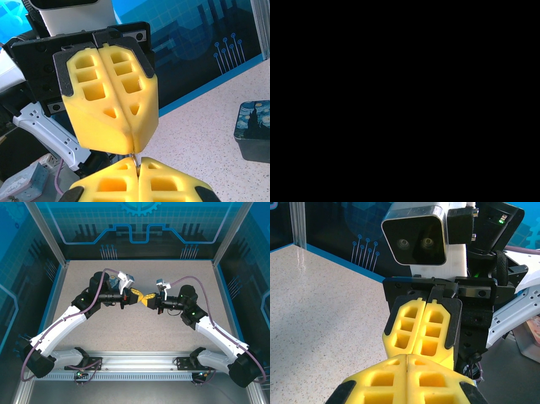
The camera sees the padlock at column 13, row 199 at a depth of 66 centimetres.
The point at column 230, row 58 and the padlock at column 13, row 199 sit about 104 centimetres from each other.
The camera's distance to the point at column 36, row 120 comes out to 41 centimetres.
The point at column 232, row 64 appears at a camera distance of 77 centimetres.
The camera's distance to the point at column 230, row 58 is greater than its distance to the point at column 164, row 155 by 22 centimetres.
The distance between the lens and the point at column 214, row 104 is 62 centimetres.
